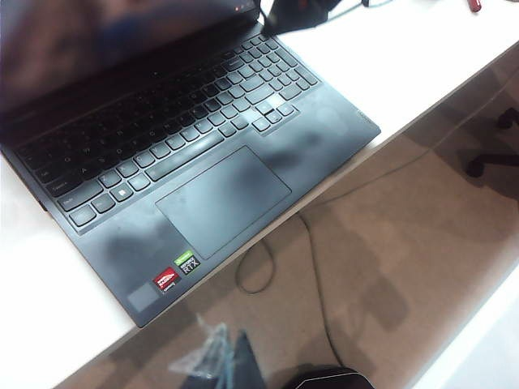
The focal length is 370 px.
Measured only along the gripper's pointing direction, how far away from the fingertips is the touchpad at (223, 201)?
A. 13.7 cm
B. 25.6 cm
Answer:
B
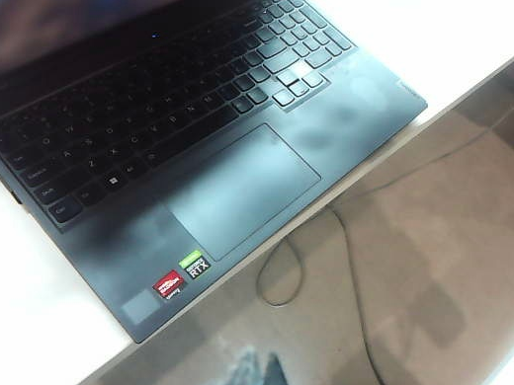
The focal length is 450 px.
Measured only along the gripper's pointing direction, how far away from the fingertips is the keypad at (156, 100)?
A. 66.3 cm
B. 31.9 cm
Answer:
B
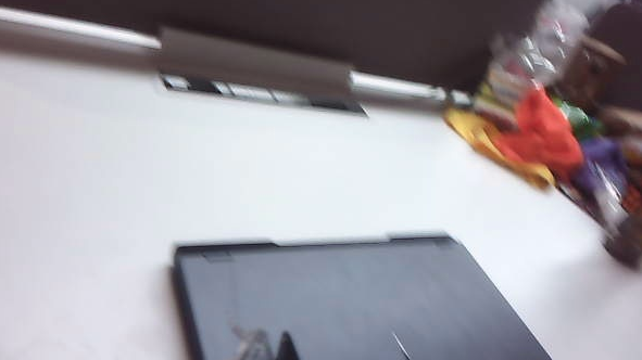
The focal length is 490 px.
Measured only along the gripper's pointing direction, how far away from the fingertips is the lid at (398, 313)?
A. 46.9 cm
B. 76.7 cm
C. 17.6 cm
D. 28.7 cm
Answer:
D
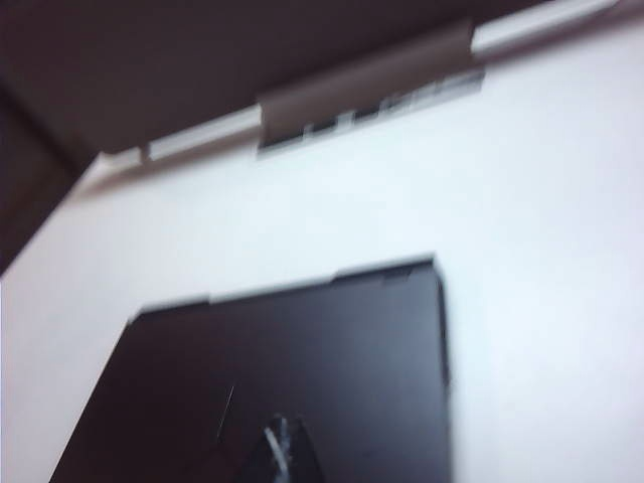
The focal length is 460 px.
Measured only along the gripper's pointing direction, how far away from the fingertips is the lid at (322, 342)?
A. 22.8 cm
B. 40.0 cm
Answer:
A
